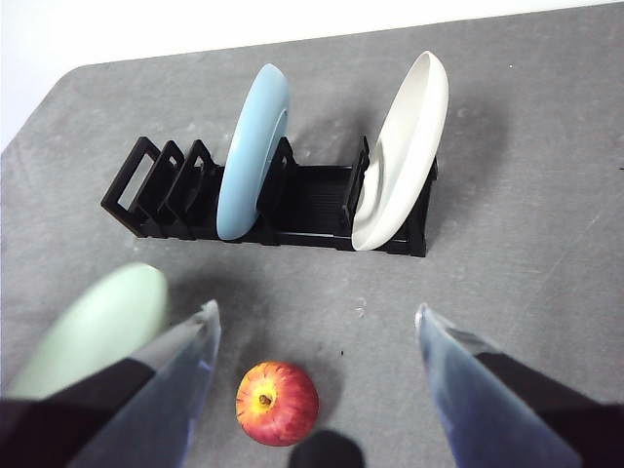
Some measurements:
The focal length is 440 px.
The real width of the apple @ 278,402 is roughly 7 centimetres.
